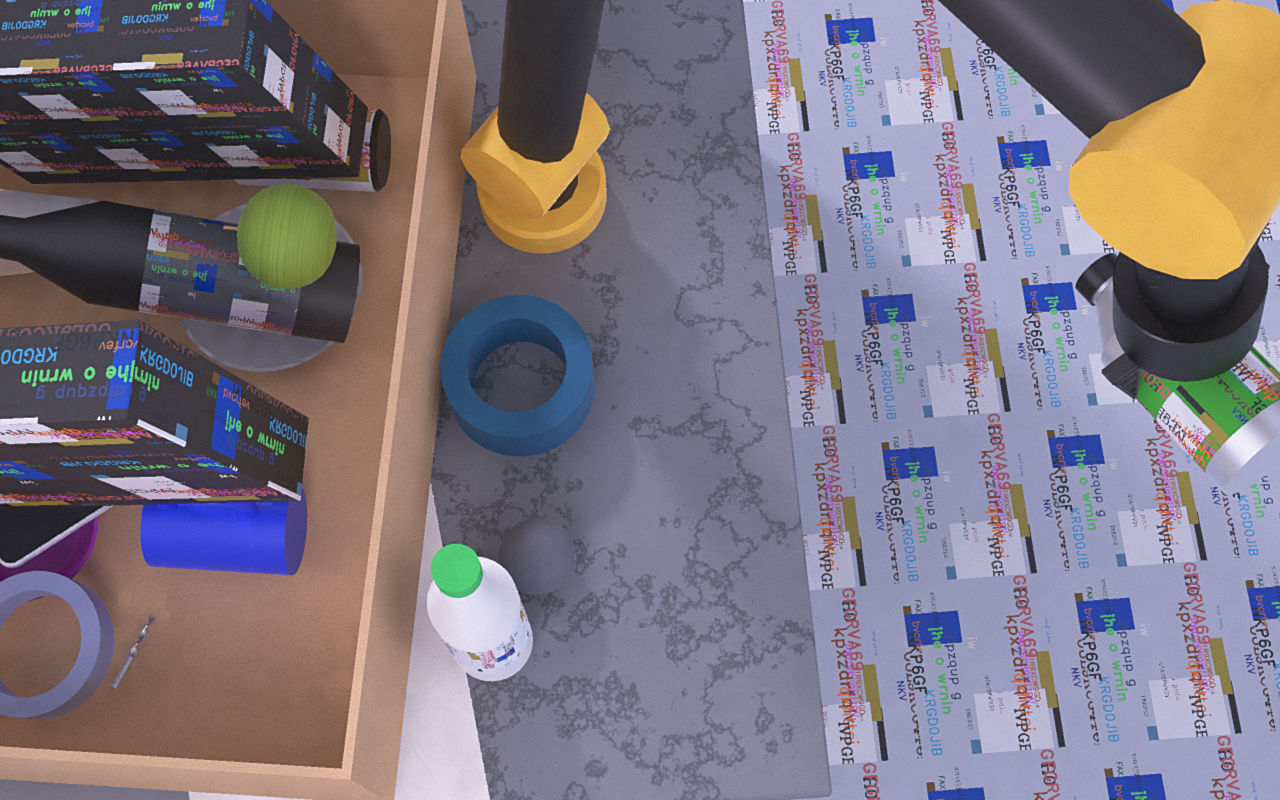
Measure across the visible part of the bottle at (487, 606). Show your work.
Physical span ≈ 5.7 cm
Edges: (436, 629), (518, 594)
Apparent span = √((518 - 436)² + (629 - 594)²) = 89 px
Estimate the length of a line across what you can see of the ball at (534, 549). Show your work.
Physical span ≈ 5.5 cm
Edges: (516, 524), (560, 586)
Apparent span = √((560 - 516)² + (586 - 524)²) = 76 px
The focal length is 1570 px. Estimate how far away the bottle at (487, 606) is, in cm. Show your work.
Distance = focal length × physical span / apparent span = 1570 × 5.7 / 89 = 100.6 cm
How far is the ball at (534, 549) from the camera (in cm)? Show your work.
Distance = focal length × physical span / apparent span = 1570 × 5.5 / 76 = 113.6 cm
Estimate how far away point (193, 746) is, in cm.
114.2
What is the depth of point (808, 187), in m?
2.166
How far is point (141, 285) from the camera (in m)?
1.125
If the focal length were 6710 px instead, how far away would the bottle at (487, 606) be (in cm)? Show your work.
Distance = focal length × physical span / apparent span = 6710 × 5.7 / 89 = 429.7 cm
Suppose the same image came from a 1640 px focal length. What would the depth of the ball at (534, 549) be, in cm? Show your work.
Distance = focal length × physical span / apparent span = 1640 × 5.5 / 76 = 118.7 cm
